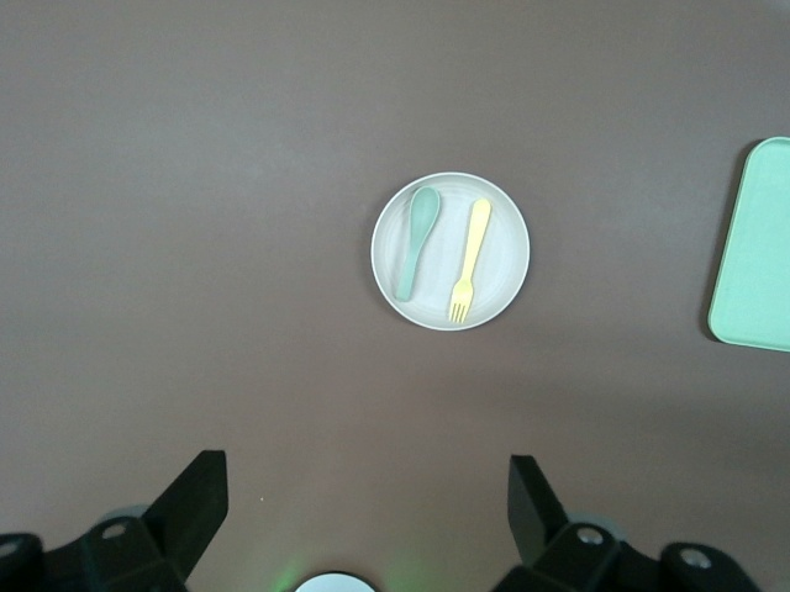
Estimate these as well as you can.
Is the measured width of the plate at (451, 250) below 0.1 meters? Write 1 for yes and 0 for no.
0
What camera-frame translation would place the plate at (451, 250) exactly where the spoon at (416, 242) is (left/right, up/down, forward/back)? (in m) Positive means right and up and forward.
[-0.046, 0.010, -0.013]
